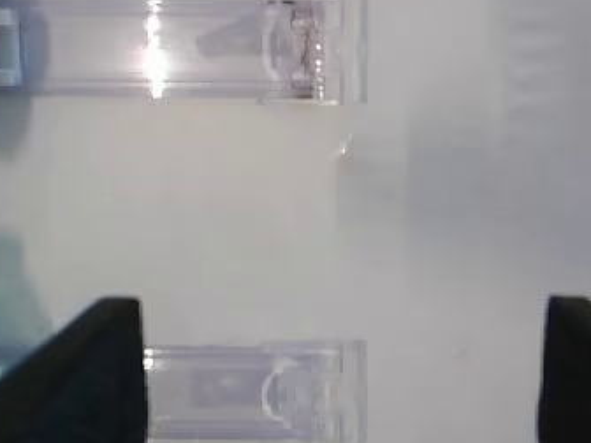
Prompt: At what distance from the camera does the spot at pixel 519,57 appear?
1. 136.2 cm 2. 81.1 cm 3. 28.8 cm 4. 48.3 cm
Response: 3

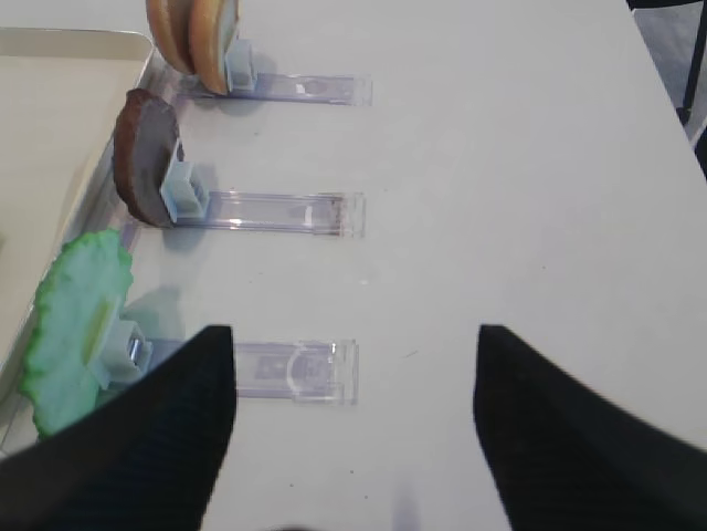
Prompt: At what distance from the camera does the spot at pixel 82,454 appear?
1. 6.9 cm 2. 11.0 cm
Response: 1

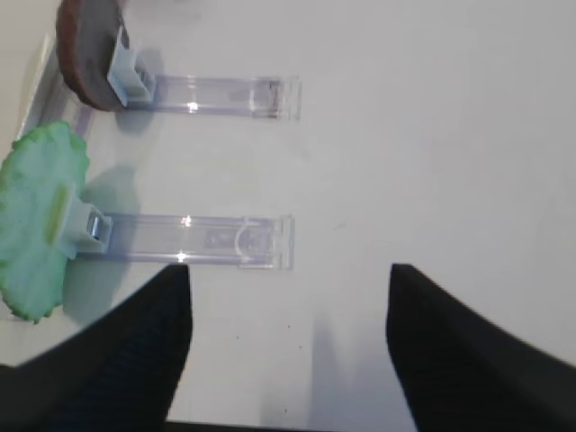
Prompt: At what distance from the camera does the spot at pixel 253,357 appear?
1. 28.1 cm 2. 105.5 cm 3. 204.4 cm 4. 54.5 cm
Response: 1

